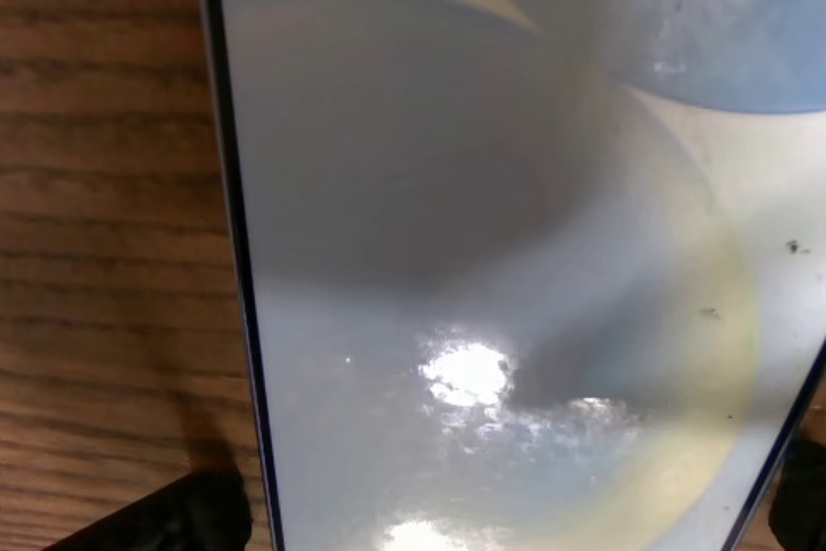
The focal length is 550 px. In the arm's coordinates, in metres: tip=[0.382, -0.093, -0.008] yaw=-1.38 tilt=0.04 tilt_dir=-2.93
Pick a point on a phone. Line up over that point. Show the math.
Phone: pixel (571, 193)
Where the gripper would land: (486, 502)
Offset right in the picture ≈ 0.010 m
Offset up in the picture ≈ 0.056 m
Picture right, in the arm's axes = (cos(yaw), sin(yaw)) = (cos(-1.38), sin(-1.38)) = (0.190, -0.982)
Picture up, in the arm's axes = (-sin(yaw), cos(yaw)) = (0.982, 0.190)
Move = offset right × picture right + offset up × picture up = 0.010 × (0.190, -0.982) + 0.056 × (0.982, 0.190) = (0.057, 0.001) m
New position = tip + move = (0.382, -0.093) + (0.057, 0.001) = (0.439, -0.092) m
Distance to move = √(0.057² + 0.001²) = 0.057 m
Lined up to begin with (within 0.02 m)? 0.057 ≥ 0.02, so no
